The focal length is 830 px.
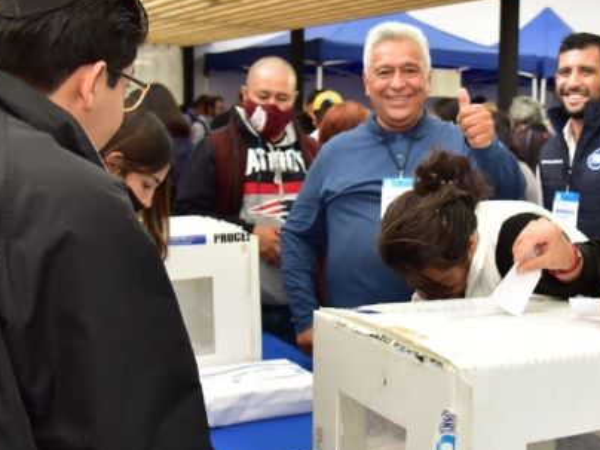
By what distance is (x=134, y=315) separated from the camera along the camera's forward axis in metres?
0.83

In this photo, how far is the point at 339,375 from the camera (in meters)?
1.01

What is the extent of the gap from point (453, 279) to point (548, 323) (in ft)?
1.46

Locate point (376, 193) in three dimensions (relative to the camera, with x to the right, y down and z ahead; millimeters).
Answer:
(202, -82, 2186)

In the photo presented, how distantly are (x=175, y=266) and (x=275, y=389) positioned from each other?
1.23ft

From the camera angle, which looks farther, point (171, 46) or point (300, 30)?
point (171, 46)

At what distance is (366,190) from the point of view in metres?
2.19

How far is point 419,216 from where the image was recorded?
1.38 m

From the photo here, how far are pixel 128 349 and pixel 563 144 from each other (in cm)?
237

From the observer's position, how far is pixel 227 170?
9.84 feet

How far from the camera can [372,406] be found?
0.93m

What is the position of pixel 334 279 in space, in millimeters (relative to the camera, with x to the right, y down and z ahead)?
(93, 144, 2184)

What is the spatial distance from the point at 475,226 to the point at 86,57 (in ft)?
2.35

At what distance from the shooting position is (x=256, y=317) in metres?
2.06

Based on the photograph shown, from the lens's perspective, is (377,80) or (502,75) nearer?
(377,80)

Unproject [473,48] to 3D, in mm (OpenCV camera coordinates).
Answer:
(1565, -1599, 7463)

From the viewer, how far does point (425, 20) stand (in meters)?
10.4

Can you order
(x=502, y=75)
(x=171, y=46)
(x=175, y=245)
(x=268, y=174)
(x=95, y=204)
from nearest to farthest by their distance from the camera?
(x=95, y=204) < (x=175, y=245) < (x=268, y=174) < (x=502, y=75) < (x=171, y=46)

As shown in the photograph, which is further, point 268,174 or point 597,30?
point 597,30

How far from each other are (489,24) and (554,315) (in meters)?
10.7

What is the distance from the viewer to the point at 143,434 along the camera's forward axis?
832mm

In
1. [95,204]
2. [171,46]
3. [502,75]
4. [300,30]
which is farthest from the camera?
[171,46]

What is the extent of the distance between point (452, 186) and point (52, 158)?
0.79m
